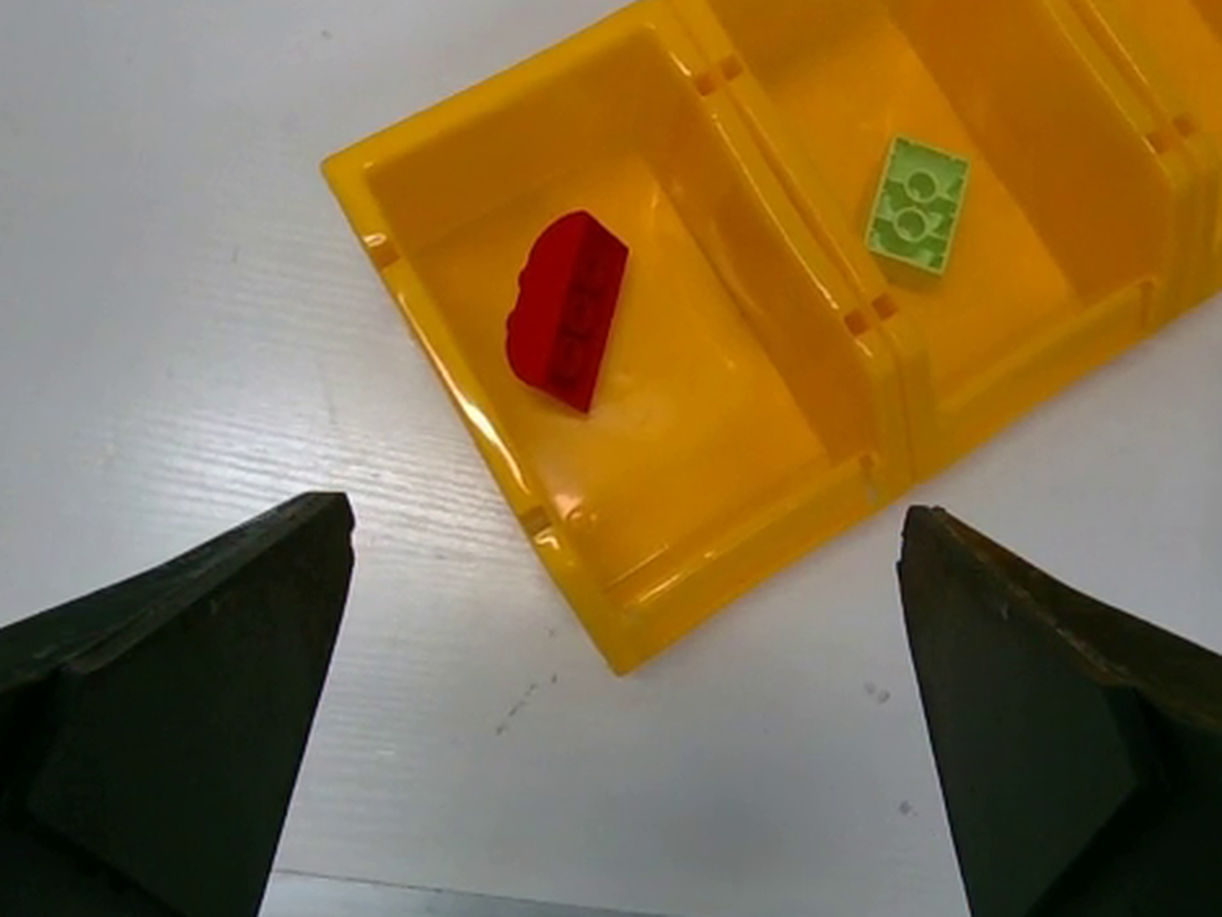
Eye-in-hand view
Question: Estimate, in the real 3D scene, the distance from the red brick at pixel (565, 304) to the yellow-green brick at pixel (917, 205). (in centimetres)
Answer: 13.7 cm

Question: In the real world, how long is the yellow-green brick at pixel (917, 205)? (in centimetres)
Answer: 4.7 cm

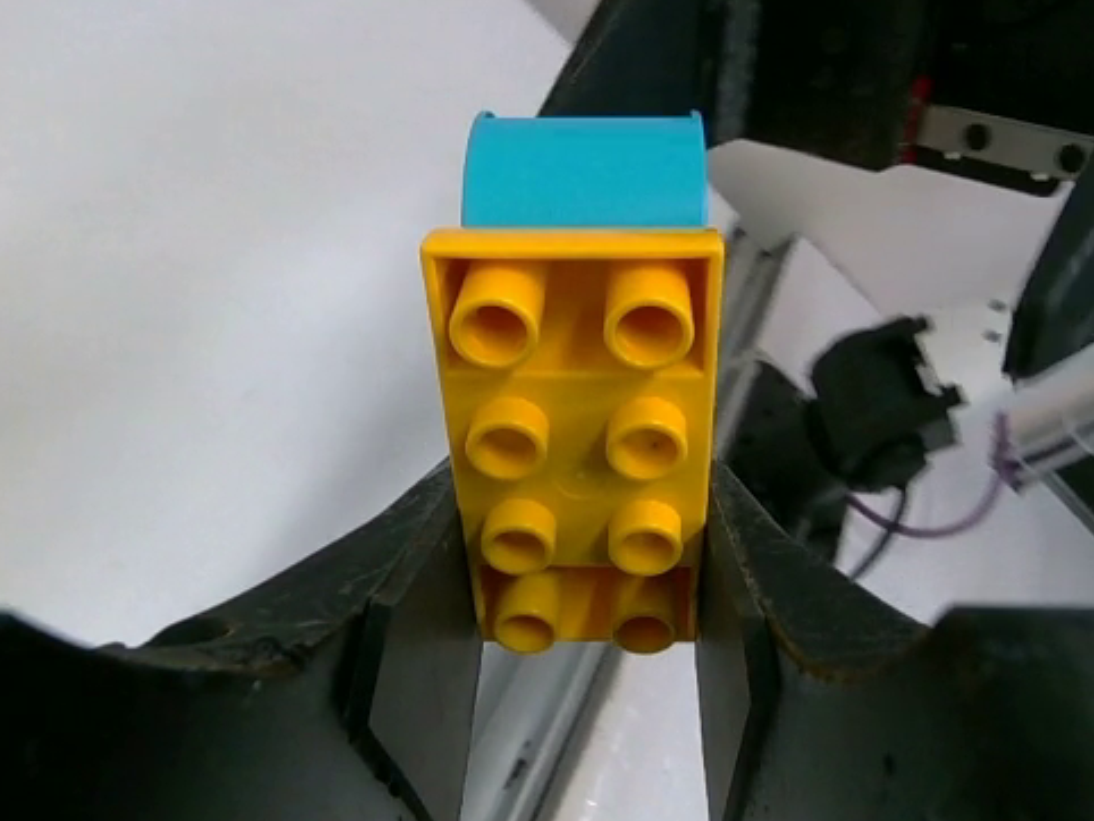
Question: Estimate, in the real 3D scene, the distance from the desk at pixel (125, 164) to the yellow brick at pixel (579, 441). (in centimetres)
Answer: 40.4 cm

